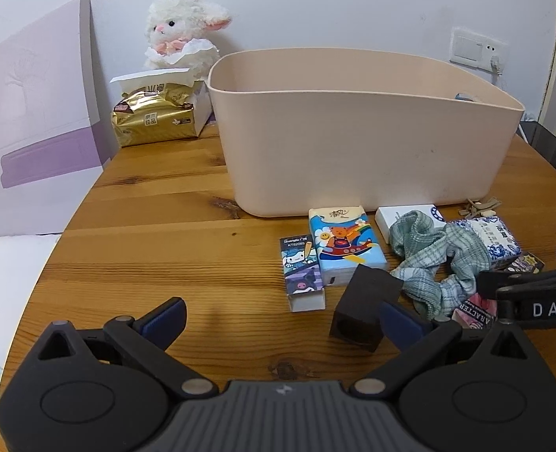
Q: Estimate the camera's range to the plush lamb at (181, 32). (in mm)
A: 388 mm
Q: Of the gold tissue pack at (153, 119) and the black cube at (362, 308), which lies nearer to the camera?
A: the black cube
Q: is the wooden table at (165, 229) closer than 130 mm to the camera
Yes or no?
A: no
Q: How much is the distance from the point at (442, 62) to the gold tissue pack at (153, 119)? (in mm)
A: 407 mm
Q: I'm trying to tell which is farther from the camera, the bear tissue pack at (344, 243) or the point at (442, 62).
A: the point at (442, 62)
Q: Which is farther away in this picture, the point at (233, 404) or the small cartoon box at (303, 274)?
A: the small cartoon box at (303, 274)
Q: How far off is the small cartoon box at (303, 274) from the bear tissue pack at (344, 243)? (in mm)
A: 42 mm
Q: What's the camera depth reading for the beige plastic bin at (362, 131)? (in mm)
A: 188 mm
